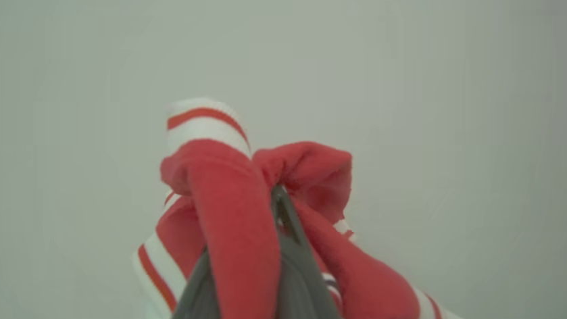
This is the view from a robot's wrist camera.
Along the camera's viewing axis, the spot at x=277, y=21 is 41.3 cm out.
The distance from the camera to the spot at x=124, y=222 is 37.4 cm.
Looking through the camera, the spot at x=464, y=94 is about 50.0 cm away.
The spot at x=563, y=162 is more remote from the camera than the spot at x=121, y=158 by 18.3 cm.
